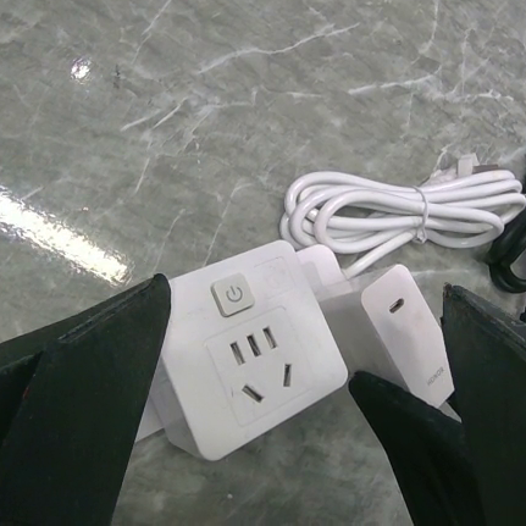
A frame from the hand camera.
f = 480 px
The socket button within 6 centimeters of the fingers' ends? Write 1 for yes and 0 for no.
=> 1
How far the fingers are from the socket cube? Measure in cm. Round it.
=> That's about 3 centimeters.
